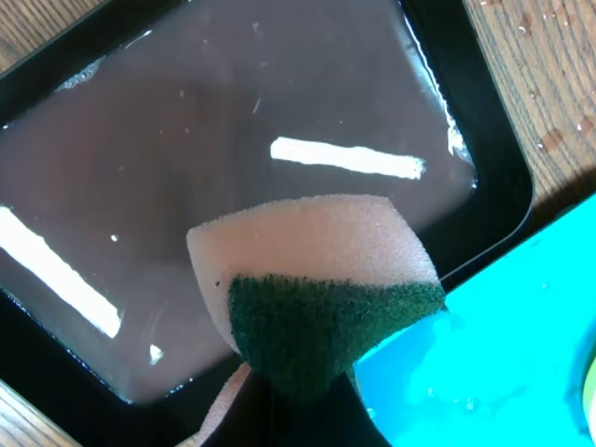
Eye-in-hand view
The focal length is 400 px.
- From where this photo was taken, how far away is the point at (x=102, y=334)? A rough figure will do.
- 9 inches
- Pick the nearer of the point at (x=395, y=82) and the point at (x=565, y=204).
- The point at (x=395, y=82)
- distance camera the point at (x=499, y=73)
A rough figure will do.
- 9 inches
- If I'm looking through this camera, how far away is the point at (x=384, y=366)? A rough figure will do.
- 11 inches
